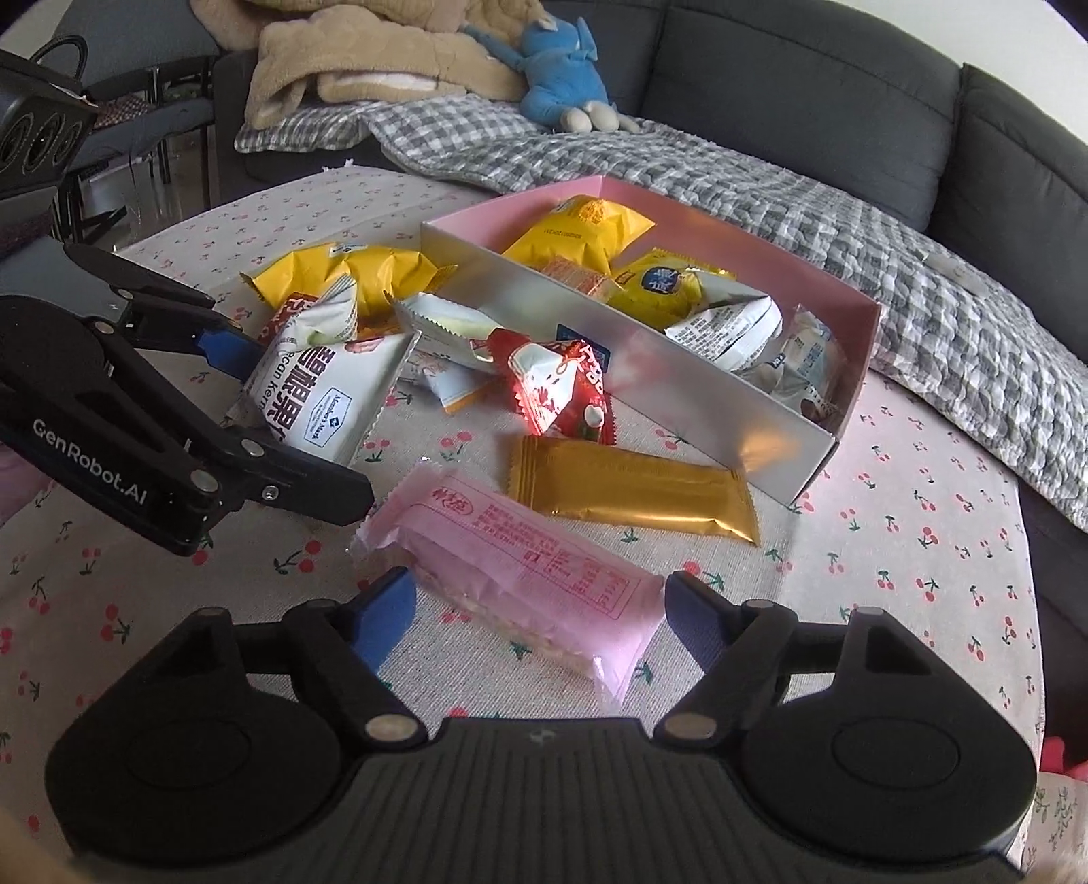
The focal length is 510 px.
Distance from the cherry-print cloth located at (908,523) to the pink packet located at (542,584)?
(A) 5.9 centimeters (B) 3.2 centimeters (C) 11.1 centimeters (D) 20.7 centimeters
(D)
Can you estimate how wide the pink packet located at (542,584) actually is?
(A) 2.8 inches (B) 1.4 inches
(B)
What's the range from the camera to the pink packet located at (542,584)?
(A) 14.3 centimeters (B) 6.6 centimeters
(A)
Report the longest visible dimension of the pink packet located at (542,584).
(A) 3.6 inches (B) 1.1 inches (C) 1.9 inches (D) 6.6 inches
(A)
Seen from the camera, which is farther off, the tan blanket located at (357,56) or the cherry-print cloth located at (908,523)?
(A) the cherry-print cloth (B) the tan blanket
(B)
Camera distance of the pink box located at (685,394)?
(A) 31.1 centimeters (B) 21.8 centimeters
(B)
